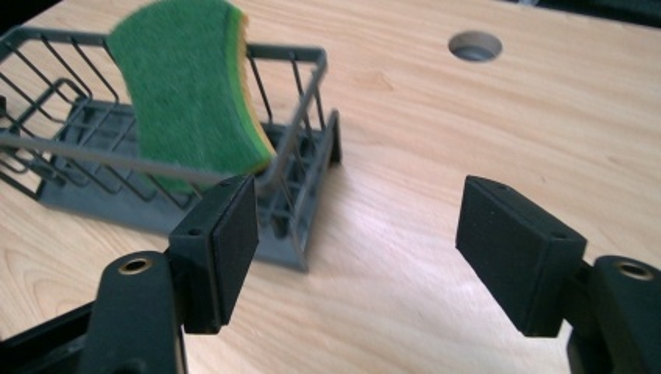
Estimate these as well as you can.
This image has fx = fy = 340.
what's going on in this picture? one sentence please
a robot gripper with two black fingers is open over a light wooden table, next to a dark wire rack with a green sponge in it.
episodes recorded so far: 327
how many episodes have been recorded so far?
327 episodes
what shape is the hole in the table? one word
round
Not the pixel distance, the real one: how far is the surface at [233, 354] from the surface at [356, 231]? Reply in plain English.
Around 108 millimetres.
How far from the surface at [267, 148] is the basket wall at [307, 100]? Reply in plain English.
Around 33 millimetres.
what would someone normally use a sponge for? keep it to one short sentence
it's used for scrubbing and washing dishes or surfaces.
